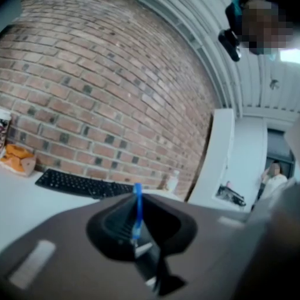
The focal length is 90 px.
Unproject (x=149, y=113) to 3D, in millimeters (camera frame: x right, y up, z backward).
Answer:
(1, 211, -496)

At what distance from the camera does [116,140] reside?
0.405 m

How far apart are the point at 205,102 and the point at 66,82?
134.5cm

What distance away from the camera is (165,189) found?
630 mm

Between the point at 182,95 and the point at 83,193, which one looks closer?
the point at 83,193

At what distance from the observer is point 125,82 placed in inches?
14.60

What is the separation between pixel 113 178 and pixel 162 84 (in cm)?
65.7

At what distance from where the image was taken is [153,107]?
0.506 m

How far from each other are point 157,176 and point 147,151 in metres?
0.218

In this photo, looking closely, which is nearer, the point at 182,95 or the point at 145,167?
the point at 145,167

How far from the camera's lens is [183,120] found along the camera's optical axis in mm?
714

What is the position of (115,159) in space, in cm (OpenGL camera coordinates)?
(-17.3, -4.9, -41.5)

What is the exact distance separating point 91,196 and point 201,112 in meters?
1.222

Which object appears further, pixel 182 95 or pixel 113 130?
pixel 182 95

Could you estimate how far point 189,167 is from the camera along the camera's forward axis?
0.930 m

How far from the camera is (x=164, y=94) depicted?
1.778 ft

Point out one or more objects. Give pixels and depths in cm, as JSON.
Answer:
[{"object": "scissors", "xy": [139, 213], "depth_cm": 9.7}]

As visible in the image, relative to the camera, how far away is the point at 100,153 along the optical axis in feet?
1.198
